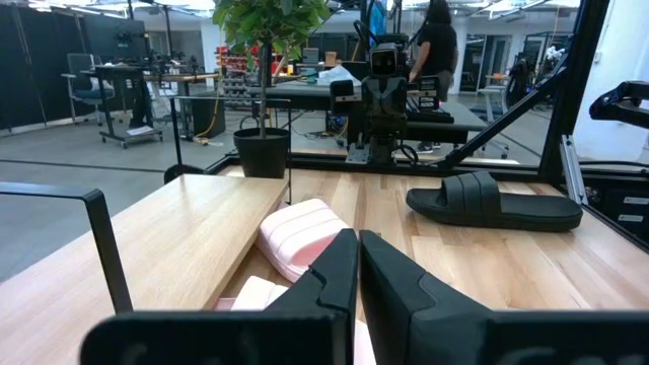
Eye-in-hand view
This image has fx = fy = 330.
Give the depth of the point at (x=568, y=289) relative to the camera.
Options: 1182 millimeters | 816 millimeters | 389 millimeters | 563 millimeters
389 millimeters
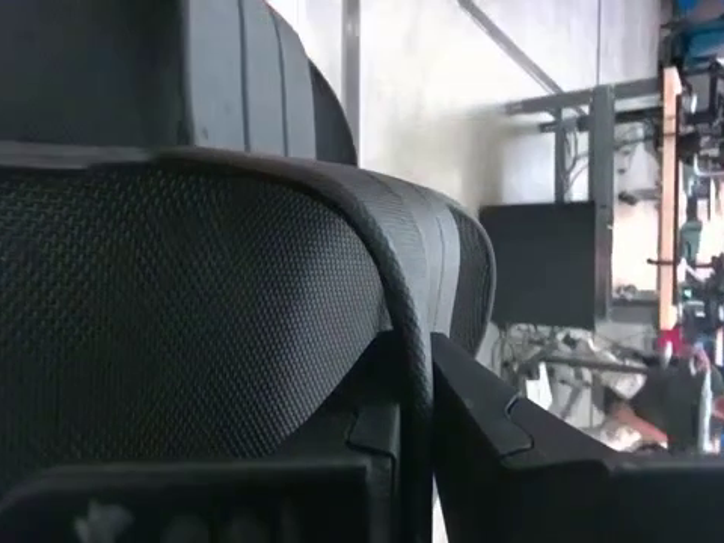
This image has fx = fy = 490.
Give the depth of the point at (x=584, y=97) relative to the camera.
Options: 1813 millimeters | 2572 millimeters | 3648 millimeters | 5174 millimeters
2572 millimeters
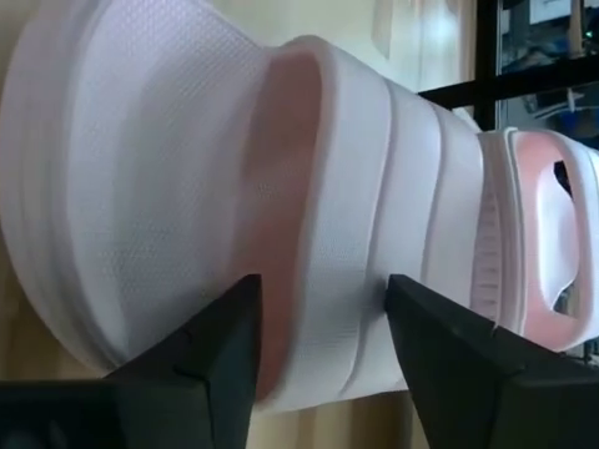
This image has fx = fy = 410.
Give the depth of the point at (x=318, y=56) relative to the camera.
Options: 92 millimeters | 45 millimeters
92 millimeters
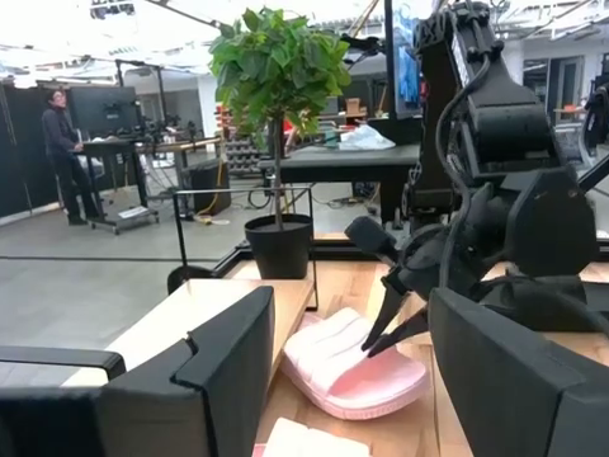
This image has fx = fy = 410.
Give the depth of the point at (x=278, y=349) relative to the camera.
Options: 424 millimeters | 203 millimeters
424 millimeters
